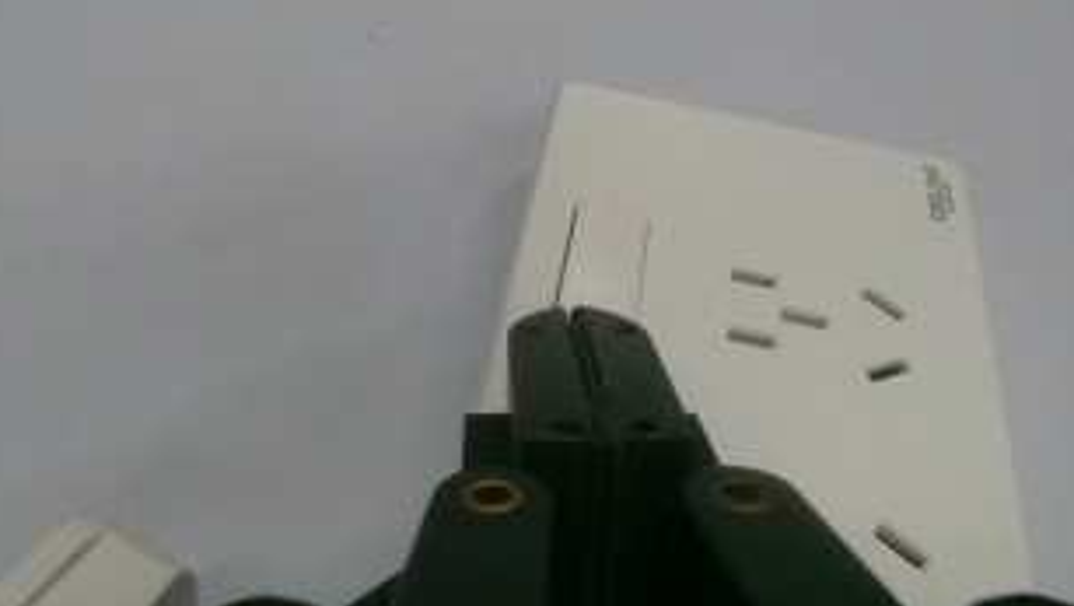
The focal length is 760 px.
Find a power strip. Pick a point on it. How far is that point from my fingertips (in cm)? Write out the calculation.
Where the fingertips would meet: pixel (558, 380), depth ~ 11.4 cm
Power strip: pixel (767, 236), depth ~ 14.1 cm
Ahead = object depth - fingertip depth = 14.1 - 11.4 = 2.7 cm
Right of the fingertips ~ 4.1 cm
Down from the fingertips ~ -2.5 cm
Total distance = sqrt(ahead**2 + right**2 + down**2) = sqrt(2.7**2 + 4.1**2 + (-2.5)**2) = 5.5 cm
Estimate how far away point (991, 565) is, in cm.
11.1
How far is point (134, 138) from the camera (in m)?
0.174
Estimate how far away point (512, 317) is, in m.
0.124
